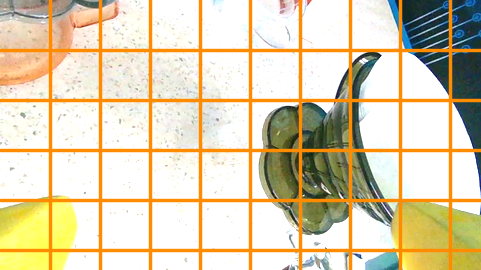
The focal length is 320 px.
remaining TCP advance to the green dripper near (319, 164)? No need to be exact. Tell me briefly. 9 cm more.
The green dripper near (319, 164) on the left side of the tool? Nope
